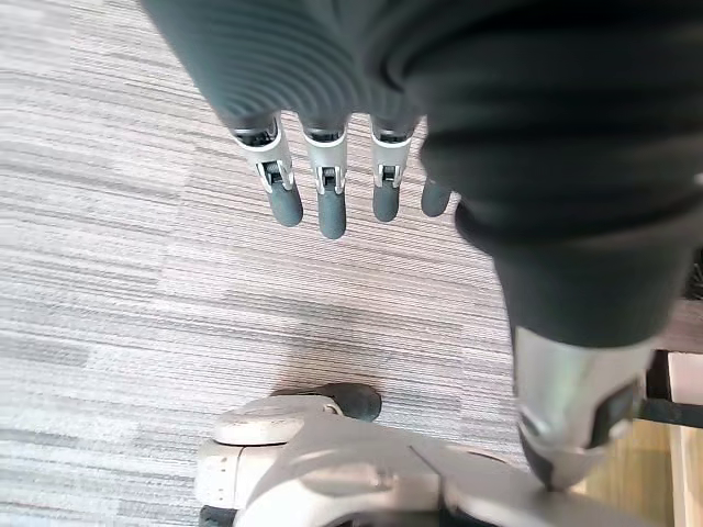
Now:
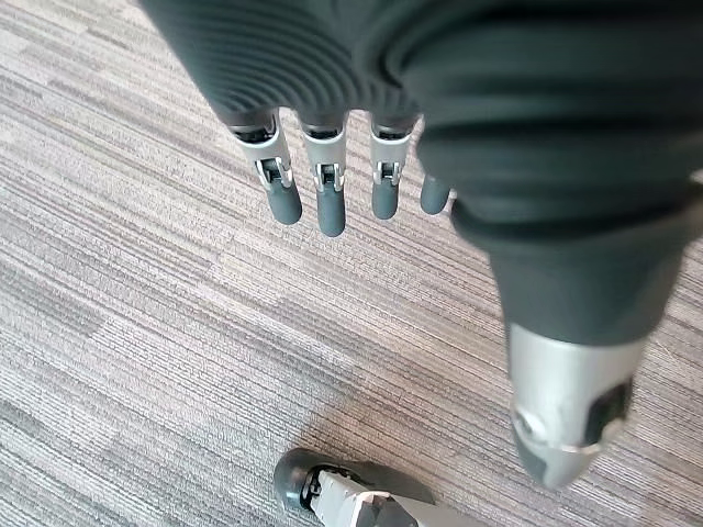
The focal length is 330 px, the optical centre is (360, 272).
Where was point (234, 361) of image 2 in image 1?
[206, 349]
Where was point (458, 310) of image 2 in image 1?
[368, 257]
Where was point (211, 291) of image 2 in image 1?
[166, 302]
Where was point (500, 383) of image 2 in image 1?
[409, 302]
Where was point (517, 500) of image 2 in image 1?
[434, 374]
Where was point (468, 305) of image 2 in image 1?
[374, 251]
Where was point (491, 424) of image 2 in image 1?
[408, 331]
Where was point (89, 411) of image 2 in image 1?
[109, 418]
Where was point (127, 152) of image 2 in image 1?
[39, 202]
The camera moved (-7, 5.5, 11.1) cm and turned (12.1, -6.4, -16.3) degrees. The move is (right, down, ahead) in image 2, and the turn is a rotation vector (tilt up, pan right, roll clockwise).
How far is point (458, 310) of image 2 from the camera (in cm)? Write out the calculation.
In image 1: (368, 257)
Lens distortion: small
Corrected for the turn = (368, 257) rotated by (-12.1, 6.4, 16.3) degrees = (399, 335)
Shift in x = 399 - 458 = -59 px
Pixels from centre = 399 - 360 = 39 px
Depth = (focal length * move right - pixels from centre * move ahead) / shift = (330 * (-7) - 39 * 11.1) / (-59) = (-2310 - 432.9) / (-59) = -2742.9 / (-59) = 46.5 cm
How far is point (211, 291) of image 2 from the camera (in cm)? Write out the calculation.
In image 1: (166, 302)
Lens distortion: small
Corrected for the turn = (166, 302) rotated by (-12.1, 6.4, 16.3) degrees = (198, 320)
Shift in y = 320 - 291 = 29 px
Pixels from centre = 320 - 272 = 48 px
Depth = (focal length * move down - pixels from centre * move ahead) / shift = (330 * 5.5 - 48 * 11.1) / 29 = (1815 - 532.8) / 29 = 1282.2 / 29 = 44.2 cm
